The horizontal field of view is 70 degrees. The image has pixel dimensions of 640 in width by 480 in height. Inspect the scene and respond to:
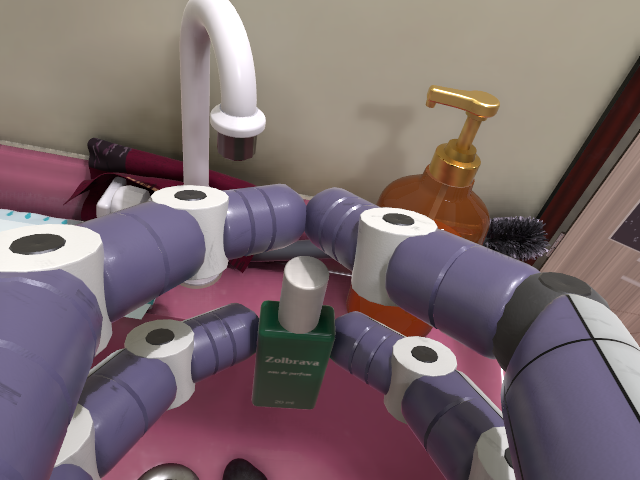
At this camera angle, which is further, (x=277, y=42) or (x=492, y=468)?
(x=277, y=42)

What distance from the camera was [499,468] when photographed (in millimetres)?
135

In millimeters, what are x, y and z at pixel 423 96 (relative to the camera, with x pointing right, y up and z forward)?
(72, 100, 322)

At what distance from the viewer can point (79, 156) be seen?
37.3 cm

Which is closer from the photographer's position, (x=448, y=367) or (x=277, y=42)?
(x=448, y=367)

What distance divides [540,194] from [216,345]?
29.6cm

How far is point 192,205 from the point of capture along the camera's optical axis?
148 mm

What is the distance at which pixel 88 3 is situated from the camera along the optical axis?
0.30 m

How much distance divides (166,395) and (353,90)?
238mm

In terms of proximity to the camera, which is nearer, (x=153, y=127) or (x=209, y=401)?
(x=153, y=127)

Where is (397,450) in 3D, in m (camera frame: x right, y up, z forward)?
(0.061, -0.165, 0.361)

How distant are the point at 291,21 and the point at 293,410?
311mm

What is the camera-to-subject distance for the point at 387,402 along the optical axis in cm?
18.9

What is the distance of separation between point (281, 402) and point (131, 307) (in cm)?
12.5

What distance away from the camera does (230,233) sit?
0.16 metres

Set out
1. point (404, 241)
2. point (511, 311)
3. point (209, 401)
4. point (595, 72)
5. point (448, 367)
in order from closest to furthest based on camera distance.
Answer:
point (511, 311) < point (404, 241) < point (448, 367) < point (595, 72) < point (209, 401)

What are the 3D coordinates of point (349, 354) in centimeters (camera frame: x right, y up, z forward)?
(1.3, -4.9, 19.6)

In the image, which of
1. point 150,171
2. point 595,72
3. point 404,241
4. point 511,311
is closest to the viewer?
point 511,311

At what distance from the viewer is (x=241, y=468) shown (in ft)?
1.35

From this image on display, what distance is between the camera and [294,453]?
1.402ft

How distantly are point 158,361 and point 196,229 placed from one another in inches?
2.23

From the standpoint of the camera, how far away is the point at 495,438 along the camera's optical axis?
145mm

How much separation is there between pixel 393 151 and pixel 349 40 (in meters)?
0.09
